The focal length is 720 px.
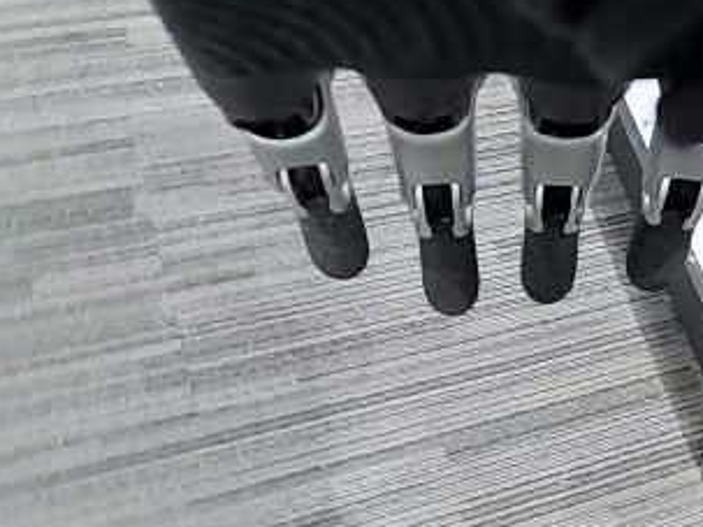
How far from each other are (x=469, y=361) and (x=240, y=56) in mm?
535

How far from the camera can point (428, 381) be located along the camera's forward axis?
598mm

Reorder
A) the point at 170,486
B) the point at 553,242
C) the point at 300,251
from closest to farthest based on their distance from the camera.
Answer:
the point at 553,242 → the point at 170,486 → the point at 300,251

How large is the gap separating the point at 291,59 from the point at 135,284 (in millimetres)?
574

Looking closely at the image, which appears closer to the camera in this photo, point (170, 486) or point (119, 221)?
point (170, 486)

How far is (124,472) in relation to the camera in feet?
1.901

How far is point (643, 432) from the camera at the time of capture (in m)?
0.575

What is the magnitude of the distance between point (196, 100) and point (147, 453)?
311 millimetres

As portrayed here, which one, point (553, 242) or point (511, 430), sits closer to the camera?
point (553, 242)

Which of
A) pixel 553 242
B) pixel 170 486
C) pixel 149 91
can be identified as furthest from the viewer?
pixel 149 91

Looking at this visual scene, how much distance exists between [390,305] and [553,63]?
545mm

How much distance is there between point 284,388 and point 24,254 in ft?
0.762

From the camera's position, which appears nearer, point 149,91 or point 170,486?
point 170,486

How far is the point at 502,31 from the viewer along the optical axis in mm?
80

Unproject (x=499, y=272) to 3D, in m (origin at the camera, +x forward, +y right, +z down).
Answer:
(0.637, 0.131, 0.007)

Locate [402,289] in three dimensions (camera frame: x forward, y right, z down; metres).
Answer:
(0.632, 0.044, 0.022)

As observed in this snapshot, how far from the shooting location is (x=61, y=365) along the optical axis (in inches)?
24.18

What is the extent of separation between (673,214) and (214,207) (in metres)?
0.549

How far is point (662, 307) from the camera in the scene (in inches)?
24.49

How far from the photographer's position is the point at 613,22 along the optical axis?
2.57 inches

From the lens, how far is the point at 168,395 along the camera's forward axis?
1.972 ft

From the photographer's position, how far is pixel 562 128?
0.132m

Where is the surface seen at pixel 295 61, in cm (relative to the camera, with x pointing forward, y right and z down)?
(9.1, -0.6, -2.3)
